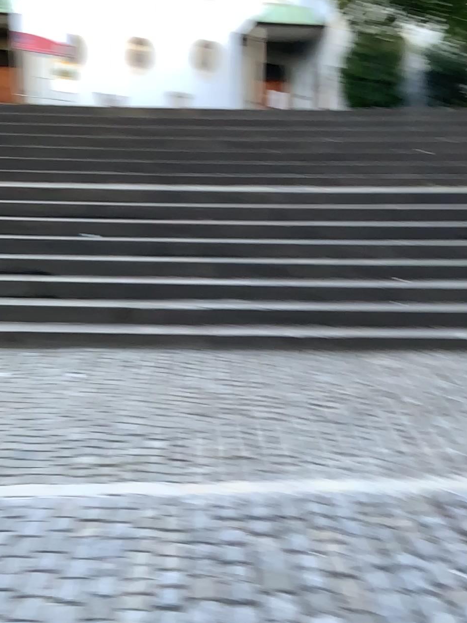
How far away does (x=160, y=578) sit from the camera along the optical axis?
8.69 ft

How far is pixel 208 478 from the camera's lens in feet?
11.9

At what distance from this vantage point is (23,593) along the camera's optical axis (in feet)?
8.28

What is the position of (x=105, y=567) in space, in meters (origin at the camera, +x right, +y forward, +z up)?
(-0.45, 2.73, -0.90)

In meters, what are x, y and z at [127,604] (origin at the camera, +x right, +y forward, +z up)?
(-0.34, 2.47, -0.93)

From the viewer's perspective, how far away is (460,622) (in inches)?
93.8

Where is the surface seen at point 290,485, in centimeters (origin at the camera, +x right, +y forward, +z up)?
(26, 354, -79)

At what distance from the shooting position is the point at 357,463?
12.6ft

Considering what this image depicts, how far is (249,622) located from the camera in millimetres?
2358

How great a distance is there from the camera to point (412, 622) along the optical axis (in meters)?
2.37

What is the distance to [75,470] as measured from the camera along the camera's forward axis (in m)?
3.70

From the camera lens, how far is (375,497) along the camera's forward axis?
3413 mm
